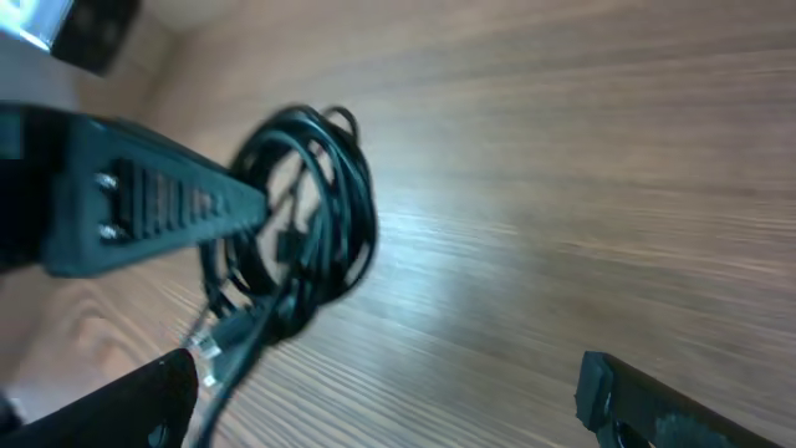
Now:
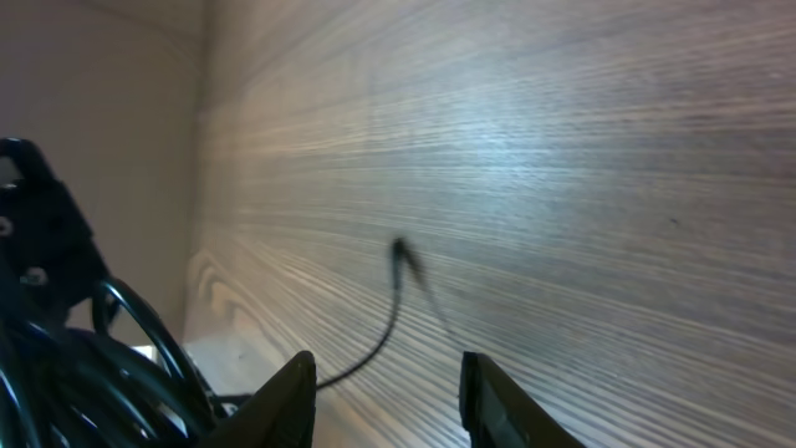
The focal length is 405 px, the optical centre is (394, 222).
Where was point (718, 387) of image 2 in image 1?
[569, 429]
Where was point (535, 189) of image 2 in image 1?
[461, 273]
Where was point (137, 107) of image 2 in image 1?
hidden
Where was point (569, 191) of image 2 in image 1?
[485, 278]
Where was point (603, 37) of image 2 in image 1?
[521, 181]
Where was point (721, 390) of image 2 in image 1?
[571, 430]
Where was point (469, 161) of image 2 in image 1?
[412, 243]
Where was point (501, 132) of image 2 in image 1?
[441, 227]
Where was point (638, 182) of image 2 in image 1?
[533, 279]
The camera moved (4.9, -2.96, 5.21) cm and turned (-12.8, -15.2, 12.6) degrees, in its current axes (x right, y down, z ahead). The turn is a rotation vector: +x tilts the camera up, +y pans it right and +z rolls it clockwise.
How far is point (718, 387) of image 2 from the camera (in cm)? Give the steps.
In image 1: (569, 429)
Lens distortion: small
With the camera's turn undone = (569, 429) rotated by (12.8, 15.2, -12.6) degrees = (732, 293)
Shift in y = 293 - 387 = -94 px
Pixels from centre = 293 - 222 = 71 px
Depth = (focal length · move down - pixels from centre · move ahead) / shift = (405 · (-2.96) - 71 · 5.21) / (-94) = (-1198.8 - 369.91) / (-94) = -1568.71 / (-94) = 16.7 cm
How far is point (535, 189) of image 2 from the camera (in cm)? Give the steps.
In image 1: (461, 273)
Lens distortion: small
With the camera's turn undone = (461, 273) rotated by (12.8, 15.2, -12.6) degrees = (579, 153)
Shift in x = 579 - 535 = 44 px
Pixels from centre = 579 - 394 = 185 px
Depth = (focal length · move right - pixels from centre · move ahead) / shift = (405 · 4.9 - 185 · 5.21) / 44 = (1984.5 - 963.85) / 44 = 1020.65 / 44 = 23.2 cm
